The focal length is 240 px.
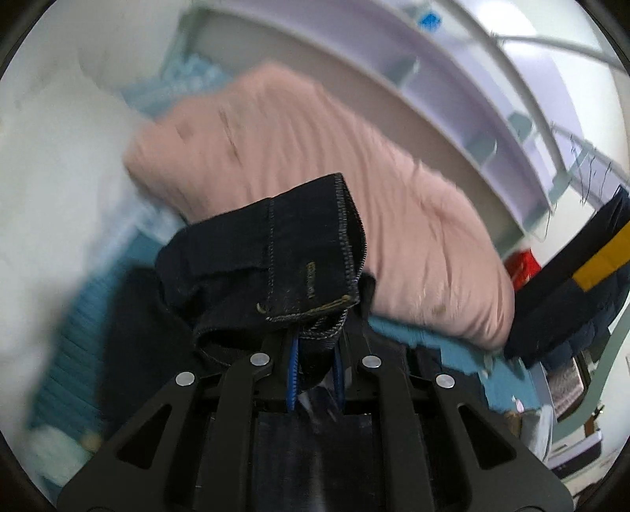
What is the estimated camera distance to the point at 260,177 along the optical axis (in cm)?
28.6

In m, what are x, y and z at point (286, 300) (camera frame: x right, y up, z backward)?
(-0.011, -0.017, -0.088)

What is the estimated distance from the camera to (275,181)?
0.293 metres

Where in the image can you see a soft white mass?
[51, 189]

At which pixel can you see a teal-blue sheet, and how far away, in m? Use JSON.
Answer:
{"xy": [461, 358], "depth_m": 0.542}

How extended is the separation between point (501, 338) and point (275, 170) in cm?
72.5

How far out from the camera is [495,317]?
474 mm

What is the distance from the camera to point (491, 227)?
1.017 meters

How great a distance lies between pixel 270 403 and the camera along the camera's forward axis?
0.060 metres

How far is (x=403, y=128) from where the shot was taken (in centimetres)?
74.7

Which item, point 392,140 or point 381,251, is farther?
point 392,140

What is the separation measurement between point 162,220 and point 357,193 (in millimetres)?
303

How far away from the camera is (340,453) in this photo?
0.237 meters

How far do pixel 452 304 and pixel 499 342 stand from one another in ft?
1.077

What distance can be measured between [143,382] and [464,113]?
1132mm

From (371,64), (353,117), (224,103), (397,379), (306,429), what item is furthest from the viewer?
(371,64)

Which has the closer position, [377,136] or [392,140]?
[377,136]

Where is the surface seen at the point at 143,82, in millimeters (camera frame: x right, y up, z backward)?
(-491, 487, -418)

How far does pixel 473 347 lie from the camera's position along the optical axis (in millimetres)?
608
